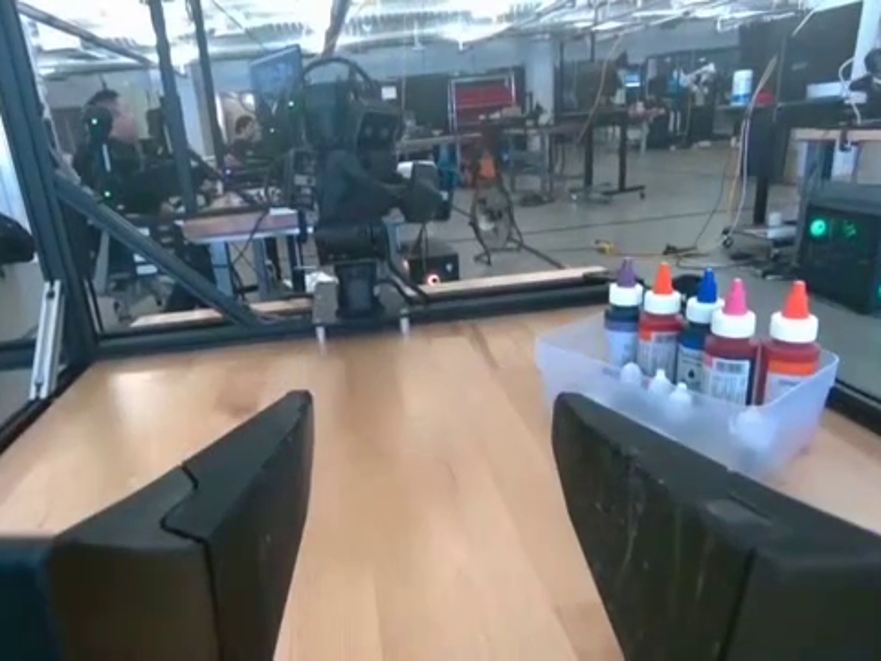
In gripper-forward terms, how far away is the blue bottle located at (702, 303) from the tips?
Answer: 32.6 cm
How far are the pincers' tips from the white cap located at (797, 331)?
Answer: 41.4 cm
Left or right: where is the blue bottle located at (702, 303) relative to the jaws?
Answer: right
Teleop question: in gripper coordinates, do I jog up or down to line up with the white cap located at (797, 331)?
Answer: down
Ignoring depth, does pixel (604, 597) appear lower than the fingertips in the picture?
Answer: yes
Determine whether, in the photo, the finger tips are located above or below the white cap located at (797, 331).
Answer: below
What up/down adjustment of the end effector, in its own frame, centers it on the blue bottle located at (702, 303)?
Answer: down: 8.2 cm
